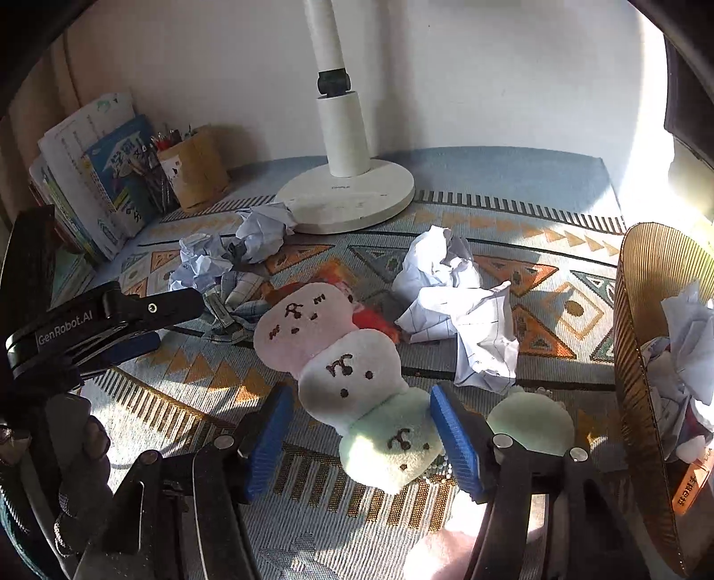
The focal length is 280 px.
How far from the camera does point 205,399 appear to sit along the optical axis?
0.532ft

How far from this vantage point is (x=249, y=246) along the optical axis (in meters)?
0.216

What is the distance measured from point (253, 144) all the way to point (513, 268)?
405mm

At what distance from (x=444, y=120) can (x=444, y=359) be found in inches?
11.62

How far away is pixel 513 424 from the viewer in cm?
10.2

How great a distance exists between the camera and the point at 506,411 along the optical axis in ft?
0.355

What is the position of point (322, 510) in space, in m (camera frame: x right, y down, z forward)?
(-0.019, 0.099, 0.115)

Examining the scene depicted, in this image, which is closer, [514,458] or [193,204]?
[514,458]

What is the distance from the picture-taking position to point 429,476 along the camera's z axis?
11.9 cm

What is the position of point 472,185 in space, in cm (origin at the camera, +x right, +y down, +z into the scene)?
(13.0, -15.2, 27.4)

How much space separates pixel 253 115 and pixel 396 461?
447 millimetres

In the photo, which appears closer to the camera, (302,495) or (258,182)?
(302,495)

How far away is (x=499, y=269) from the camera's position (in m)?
0.196

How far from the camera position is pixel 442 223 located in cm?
23.8

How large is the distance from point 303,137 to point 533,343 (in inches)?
14.98

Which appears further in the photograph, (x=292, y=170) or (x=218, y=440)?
(x=292, y=170)

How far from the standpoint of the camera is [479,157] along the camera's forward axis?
28.0 cm
